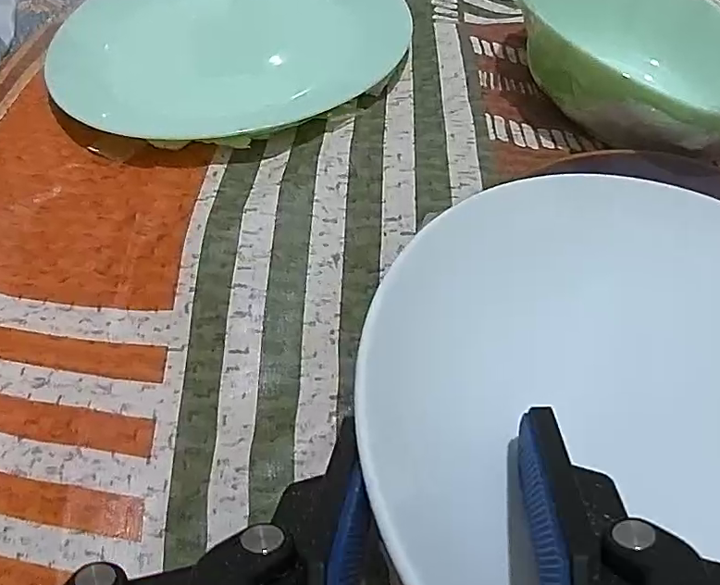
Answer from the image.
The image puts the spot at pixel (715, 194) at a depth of 18.4 centimetres.
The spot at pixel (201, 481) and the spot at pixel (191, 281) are 6.5 centimetres apart.
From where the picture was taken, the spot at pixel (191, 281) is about 18.1 centimetres away.
